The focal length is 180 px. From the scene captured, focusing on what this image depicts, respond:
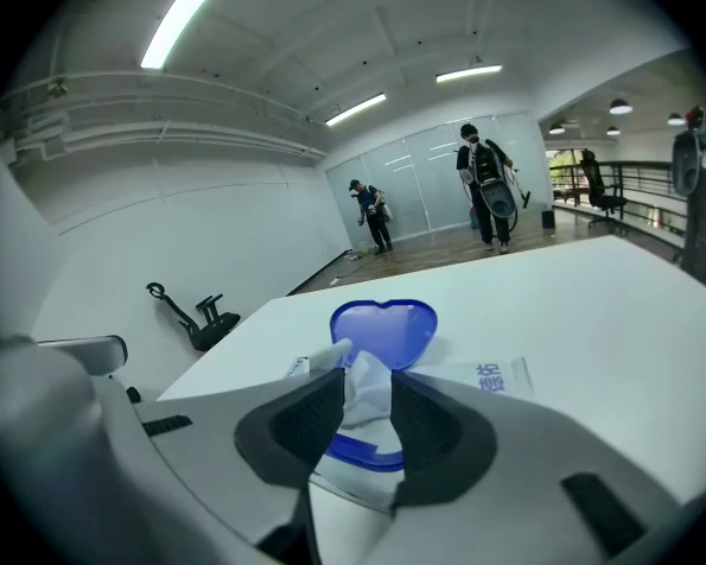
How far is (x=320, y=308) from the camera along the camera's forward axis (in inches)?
14.08

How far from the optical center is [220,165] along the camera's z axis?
2210 mm

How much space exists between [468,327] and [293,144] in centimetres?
413.7

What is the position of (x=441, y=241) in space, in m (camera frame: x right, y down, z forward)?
(1.651, -0.770, 3.063)

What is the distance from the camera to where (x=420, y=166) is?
3.51 m

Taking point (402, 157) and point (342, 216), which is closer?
point (402, 157)

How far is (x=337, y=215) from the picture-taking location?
4.84m

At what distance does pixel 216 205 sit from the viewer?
2170mm

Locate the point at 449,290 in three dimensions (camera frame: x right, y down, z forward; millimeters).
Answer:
(142, 11, 244)

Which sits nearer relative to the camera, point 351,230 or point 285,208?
point 285,208

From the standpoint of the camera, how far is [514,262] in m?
0.23

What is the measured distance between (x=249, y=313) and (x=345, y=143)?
4431 millimetres

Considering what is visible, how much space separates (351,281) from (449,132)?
12.805 ft

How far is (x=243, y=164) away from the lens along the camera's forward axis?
8.528 ft

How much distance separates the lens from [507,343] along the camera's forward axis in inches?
5.00

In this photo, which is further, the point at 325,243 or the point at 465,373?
the point at 325,243

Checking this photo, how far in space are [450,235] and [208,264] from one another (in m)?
4.12

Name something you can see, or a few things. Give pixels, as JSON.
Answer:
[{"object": "white wet wipe", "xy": [364, 382]}]
